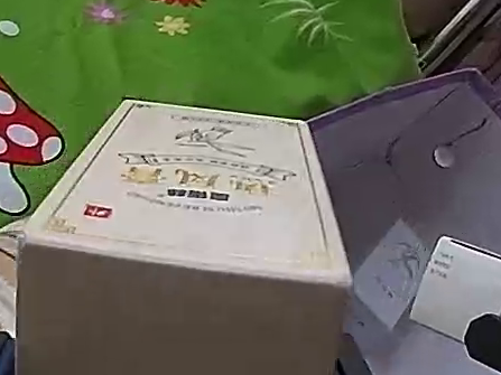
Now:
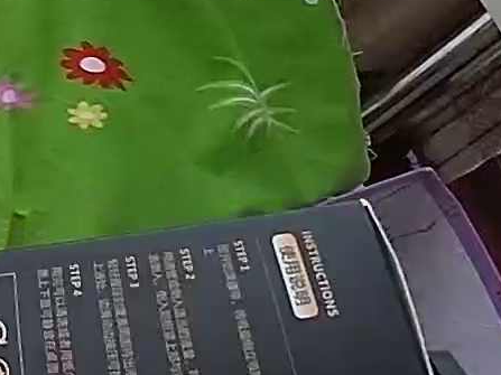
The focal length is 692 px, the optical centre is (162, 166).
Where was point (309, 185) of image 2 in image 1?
[368, 80]
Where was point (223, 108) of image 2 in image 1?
[286, 18]
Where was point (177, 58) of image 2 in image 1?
out of view
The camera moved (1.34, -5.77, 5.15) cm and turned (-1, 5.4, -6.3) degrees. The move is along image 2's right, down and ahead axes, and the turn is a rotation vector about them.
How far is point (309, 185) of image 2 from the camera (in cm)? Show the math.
Match in image 1: (368, 80)
Lens distortion: too large to triangulate
Estimated depth: about 36.9 cm
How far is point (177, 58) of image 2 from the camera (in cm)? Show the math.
Match in image 1: out of view, so can't triangulate
Estimated depth: about 35.4 cm
